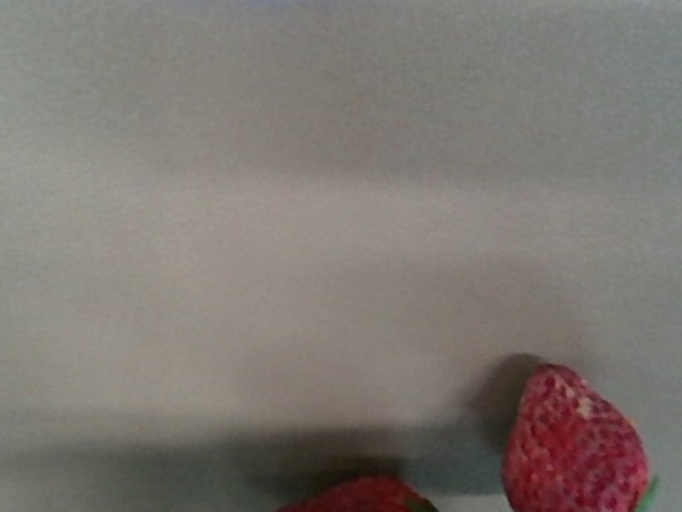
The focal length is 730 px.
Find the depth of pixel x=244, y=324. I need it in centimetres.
14.8 centimetres.
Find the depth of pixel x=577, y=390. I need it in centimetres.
14.6 centimetres.
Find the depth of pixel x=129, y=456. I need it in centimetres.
15.9 centimetres.
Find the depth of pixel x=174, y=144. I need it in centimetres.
13.4 centimetres.
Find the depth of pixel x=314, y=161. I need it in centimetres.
13.7 centimetres.
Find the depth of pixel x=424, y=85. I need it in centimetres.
13.2 centimetres.
